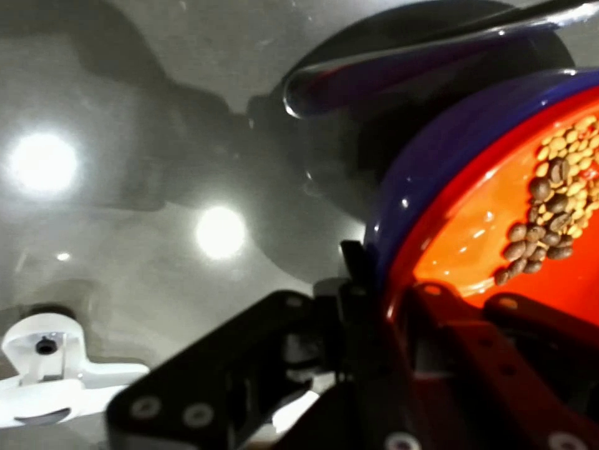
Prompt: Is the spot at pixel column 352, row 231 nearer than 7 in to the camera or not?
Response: nope

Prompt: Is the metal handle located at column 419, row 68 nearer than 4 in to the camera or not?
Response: nope

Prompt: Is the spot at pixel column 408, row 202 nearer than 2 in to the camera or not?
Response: nope

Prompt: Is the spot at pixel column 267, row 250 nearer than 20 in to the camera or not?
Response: yep

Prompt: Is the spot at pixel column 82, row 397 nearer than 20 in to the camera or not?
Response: yep

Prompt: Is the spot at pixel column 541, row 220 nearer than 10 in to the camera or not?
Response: yep

